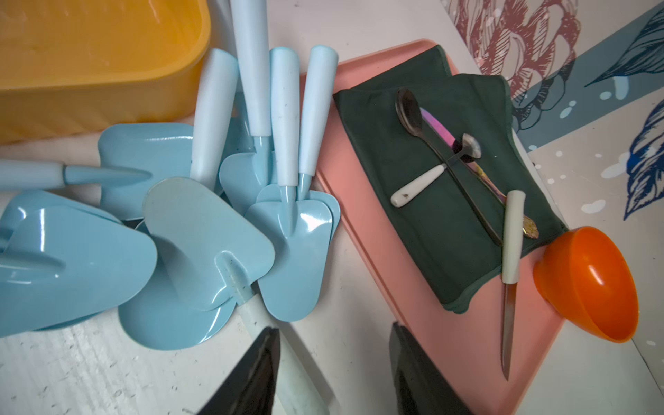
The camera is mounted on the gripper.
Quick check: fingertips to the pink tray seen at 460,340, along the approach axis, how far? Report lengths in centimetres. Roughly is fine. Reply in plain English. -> For the fingertips to be even with the pink tray seen at 460,340, the arm must advance 9 centimetres.
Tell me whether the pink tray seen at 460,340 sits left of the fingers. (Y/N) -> N
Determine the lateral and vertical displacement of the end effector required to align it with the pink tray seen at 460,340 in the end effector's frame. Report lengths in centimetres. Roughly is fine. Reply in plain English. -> Aligning the claw with the pink tray seen at 460,340 in the gripper's own frame takes 13 centimetres right and 13 centimetres down.
